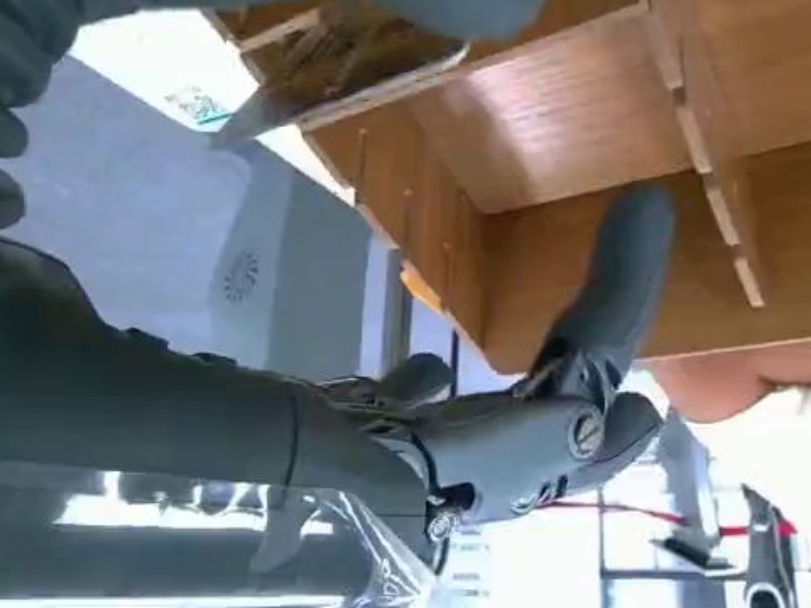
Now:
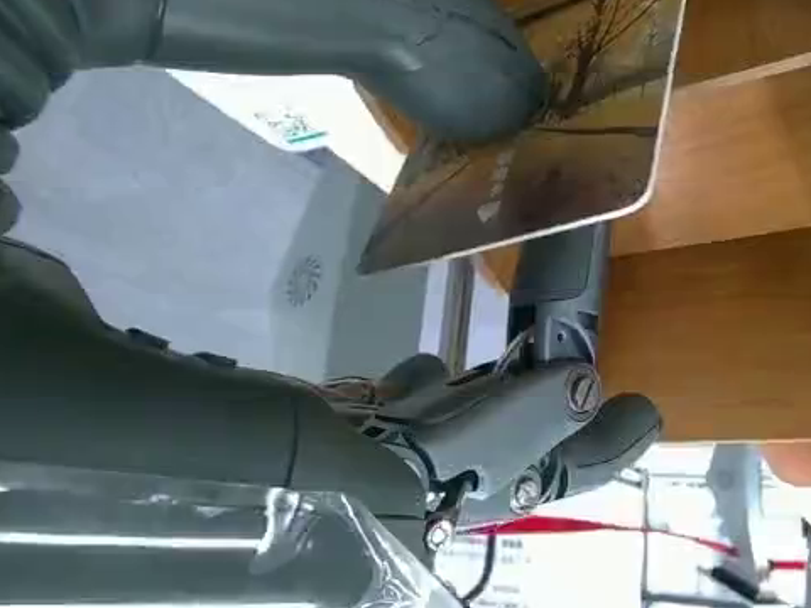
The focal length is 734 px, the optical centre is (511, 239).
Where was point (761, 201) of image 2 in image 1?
[622, 155]
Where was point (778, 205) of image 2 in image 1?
[637, 157]
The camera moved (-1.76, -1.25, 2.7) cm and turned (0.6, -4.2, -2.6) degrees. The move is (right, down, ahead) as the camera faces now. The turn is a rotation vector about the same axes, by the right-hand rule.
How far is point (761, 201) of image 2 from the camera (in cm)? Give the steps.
Match in image 1: (622, 155)
Lens distortion: small
Corrected for the turn = (622, 155) rotated by (-0.6, 4.2, 2.6) degrees = (681, 168)
Shift in x = 681 - 761 = -80 px
Pixels from centre = 681 - 511 = 170 px
Depth = (focal length · move right - pixels from centre · move ahead) / shift = (734 · (-1.76) - 170 · 2.7) / (-80) = (-1291.84 - 459) / (-80) = -1750.84 / (-80) = 21.9 cm
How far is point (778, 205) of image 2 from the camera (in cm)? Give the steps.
Match in image 1: (637, 157)
Lens distortion: small
Corrected for the turn = (637, 157) rotated by (-0.6, 4.2, 2.6) degrees = (697, 171)
Shift in x = 697 - 778 = -81 px
Pixels from centre = 697 - 511 = 186 px
Depth = (focal length · move right - pixels from centre · move ahead) / shift = (734 · (-1.76) - 186 · 2.7) / (-81) = (-1291.84 - 502.2) / (-81) = -1794.04 / (-81) = 22.1 cm
